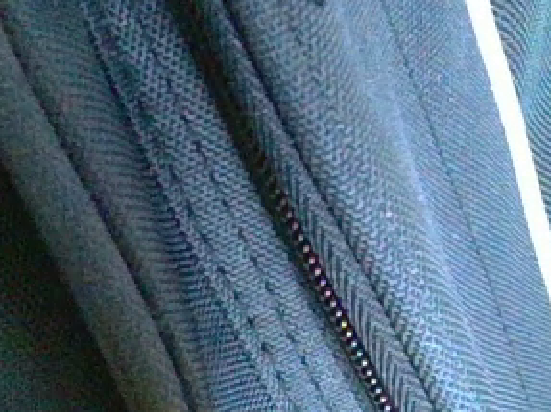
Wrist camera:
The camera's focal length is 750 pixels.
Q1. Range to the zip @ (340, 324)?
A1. 0.101 m

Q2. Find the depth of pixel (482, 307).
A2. 0.125 m

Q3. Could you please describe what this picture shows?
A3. It is a close-up of dark blue-grey woven fabric with stitched seams, a dark zip running diagonally, and a white strip near the right edge.

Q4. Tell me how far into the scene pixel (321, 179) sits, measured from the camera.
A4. 0.095 m

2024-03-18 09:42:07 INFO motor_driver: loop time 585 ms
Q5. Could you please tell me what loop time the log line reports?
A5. The log line reports a loop time of 585 ms.

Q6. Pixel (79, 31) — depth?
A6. 0.083 m

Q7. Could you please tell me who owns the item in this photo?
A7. Sorry, the photo can't tell me that.

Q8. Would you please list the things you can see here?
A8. Blue-grey fabric, a zip, stitching, a white strip.

